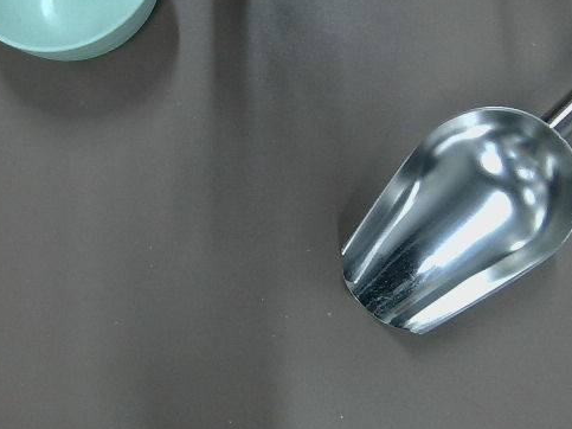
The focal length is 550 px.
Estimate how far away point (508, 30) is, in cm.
37.0
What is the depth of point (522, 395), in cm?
33.5
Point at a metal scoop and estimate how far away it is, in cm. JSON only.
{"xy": [469, 219], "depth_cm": 33.1}
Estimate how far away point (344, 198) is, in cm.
36.3
